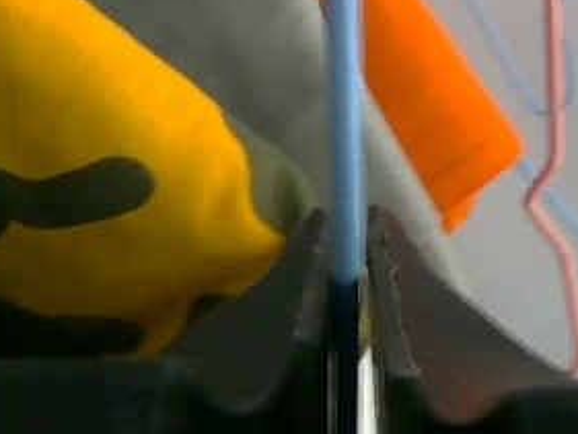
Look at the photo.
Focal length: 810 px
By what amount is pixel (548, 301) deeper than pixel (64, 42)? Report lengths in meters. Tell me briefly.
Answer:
Approximately 0.691 m.
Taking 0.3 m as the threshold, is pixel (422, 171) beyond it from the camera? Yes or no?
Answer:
Yes.
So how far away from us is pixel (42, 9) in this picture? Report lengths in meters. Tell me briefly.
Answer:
I'd say 0.183 m.
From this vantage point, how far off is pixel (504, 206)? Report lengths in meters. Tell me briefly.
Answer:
The depth is 0.845 m.
